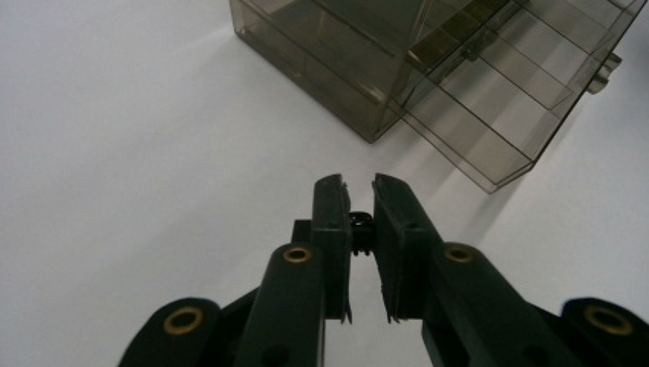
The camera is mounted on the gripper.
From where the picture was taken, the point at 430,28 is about 0.15 meters away.
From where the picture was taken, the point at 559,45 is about 0.28 meters away.
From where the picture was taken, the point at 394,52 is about 0.15 meters away.
